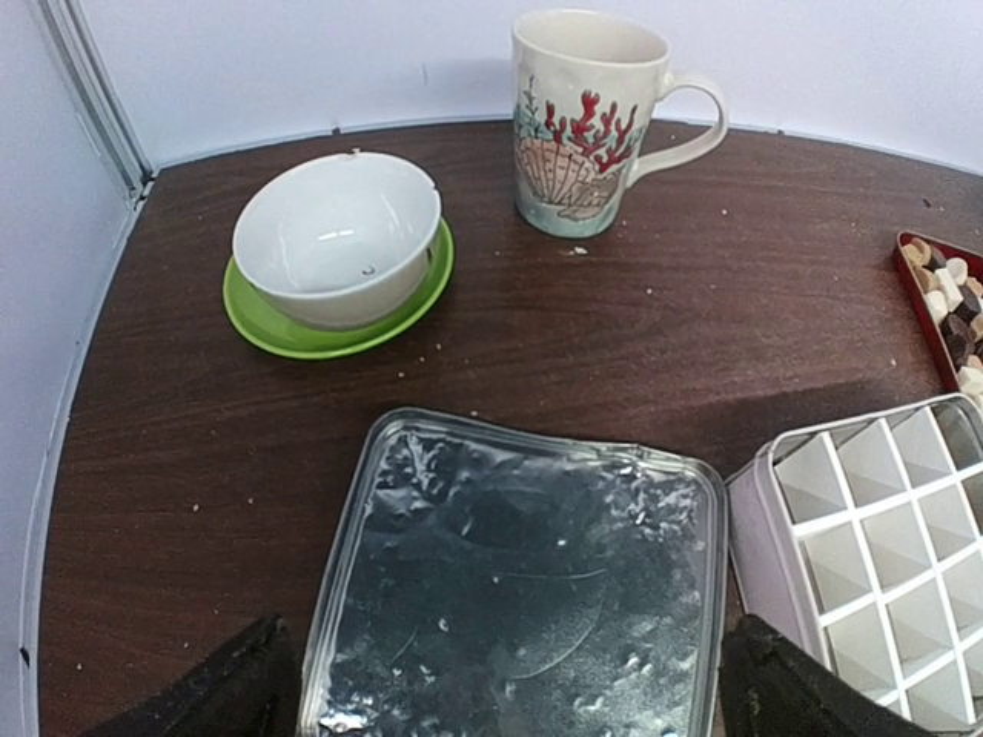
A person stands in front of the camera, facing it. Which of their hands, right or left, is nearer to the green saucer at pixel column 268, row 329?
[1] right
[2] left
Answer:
1
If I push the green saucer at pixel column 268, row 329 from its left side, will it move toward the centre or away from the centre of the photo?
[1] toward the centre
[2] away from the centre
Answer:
1
